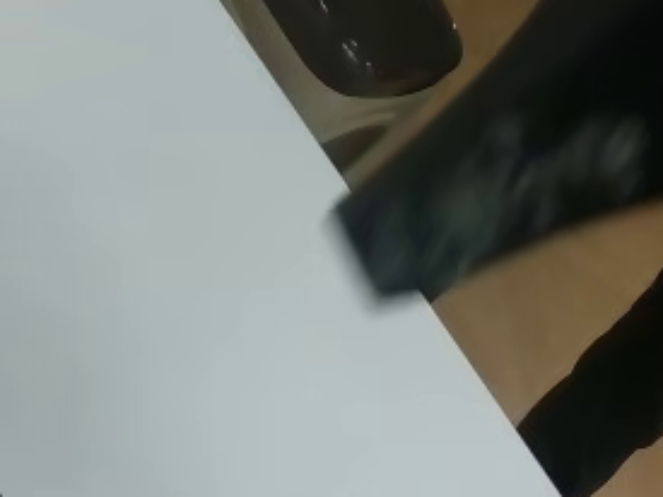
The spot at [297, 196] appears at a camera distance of 673 mm.
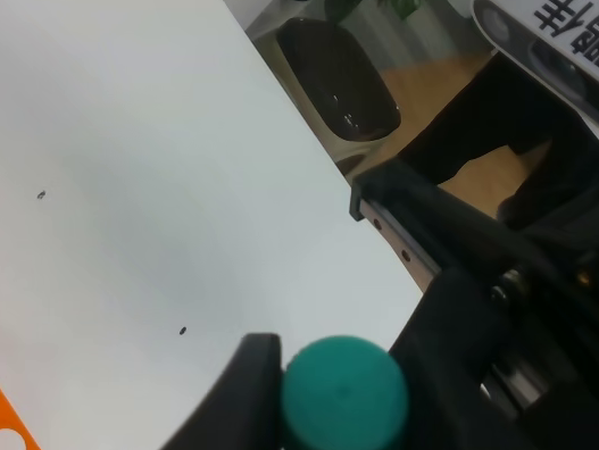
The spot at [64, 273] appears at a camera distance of 421 mm.
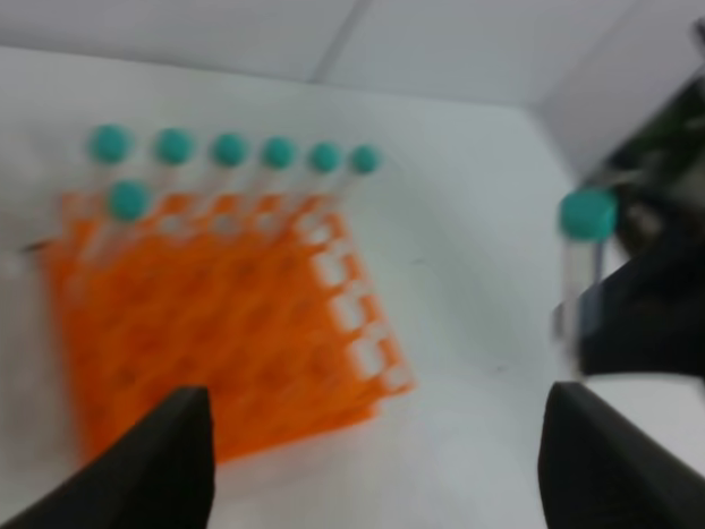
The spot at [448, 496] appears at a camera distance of 512 mm.
